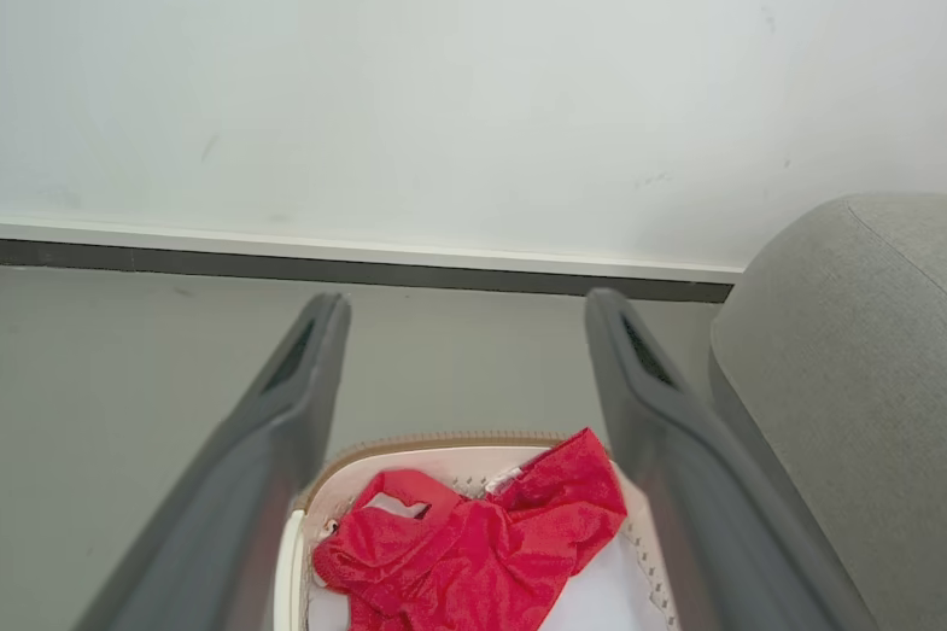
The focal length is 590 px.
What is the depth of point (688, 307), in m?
0.942
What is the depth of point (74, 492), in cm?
53.4
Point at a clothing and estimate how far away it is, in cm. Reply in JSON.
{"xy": [449, 577], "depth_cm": 45.1}
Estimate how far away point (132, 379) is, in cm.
64.3
